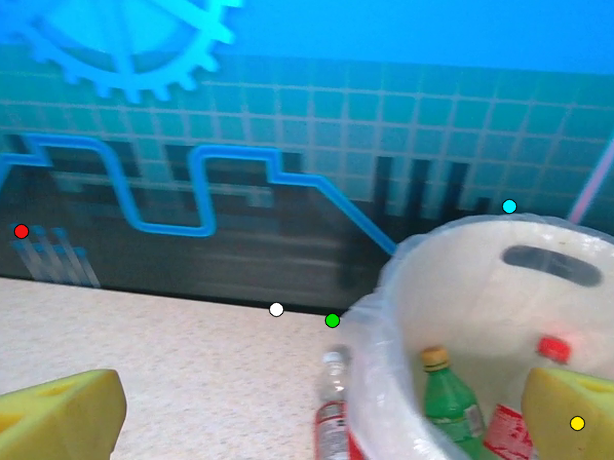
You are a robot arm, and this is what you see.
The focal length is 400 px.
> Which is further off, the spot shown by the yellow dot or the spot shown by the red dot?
spot shown by the red dot
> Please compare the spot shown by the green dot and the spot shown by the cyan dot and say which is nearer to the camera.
spot shown by the cyan dot
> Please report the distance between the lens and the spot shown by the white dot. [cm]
66.9
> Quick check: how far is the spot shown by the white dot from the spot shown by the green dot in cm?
9.4
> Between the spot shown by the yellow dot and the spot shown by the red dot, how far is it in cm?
76.8
